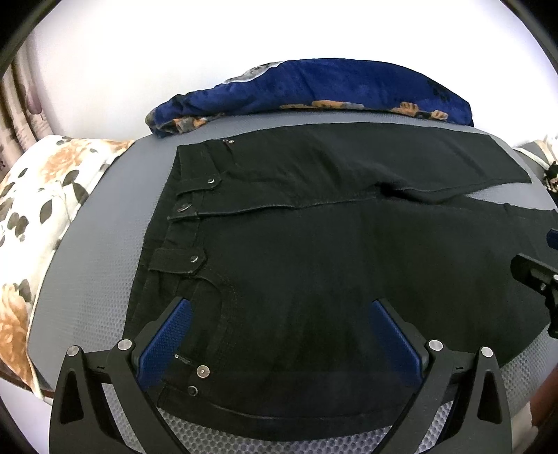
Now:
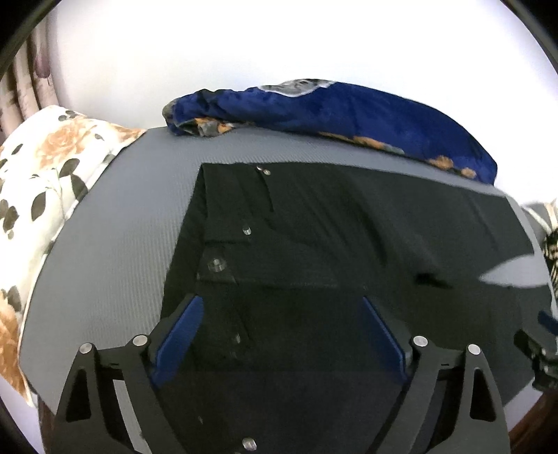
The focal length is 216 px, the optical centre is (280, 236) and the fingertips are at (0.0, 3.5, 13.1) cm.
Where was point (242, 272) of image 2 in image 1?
[204, 208]
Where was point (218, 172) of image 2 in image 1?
[190, 150]
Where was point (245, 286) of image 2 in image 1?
[209, 223]
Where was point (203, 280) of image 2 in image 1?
[172, 220]
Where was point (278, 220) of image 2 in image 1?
[240, 171]
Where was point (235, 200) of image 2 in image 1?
[203, 165]
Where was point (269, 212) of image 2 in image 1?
[232, 167]
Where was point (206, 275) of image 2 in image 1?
[175, 215]
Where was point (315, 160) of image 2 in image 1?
[276, 126]
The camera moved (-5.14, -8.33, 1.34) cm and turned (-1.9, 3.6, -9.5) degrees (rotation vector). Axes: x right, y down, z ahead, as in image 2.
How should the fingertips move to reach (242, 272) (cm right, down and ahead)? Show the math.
Match in image 1: (204, 208)
Lens distortion: small
With the camera's turn undone = (204, 208) rotated by (1.9, -3.6, 9.5) degrees = (194, 186)
Shift in y = 186 - 272 = -86 px
Pixels from centre = 186 - 236 = -50 px
Depth = (focal length · move down - pixels from centre · move ahead) / shift = (216 · (-8.33) - (-50) · 1.34) / (-86) = (-1799.28 - (-67)) / (-86) = -1732.28 / (-86) = 20.1 cm
Right of the camera ≈ -3.6 cm
Down from the camera ≈ 3.5 cm
Offset = (right, down, depth) - fingertips = (-3.6, 3.5, 20.1) - (0.0, 3.5, 13.1) = (-3.6, 0.0, 7.0) cm
Would closing now pinch that exact spot? no
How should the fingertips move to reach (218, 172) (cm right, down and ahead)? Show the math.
Match in image 1: (190, 150)
Lens distortion: too large to triangulate
Depth ≈ 27.4 cm
Right of the camera ≈ -8.3 cm
Down from the camera ≈ -8.5 cm
Offset = (right, down, depth) - fingertips = (-8.3, -8.5, 27.4) - (0.0, 3.5, 13.1) = (-8.3, -12.0, 14.3) cm
Would closing now pinch that exact spot? no
